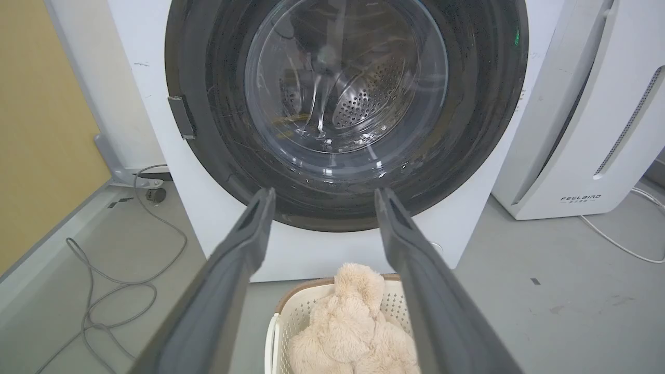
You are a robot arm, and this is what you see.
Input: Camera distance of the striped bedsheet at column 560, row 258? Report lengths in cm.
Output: No striped bedsheet visible
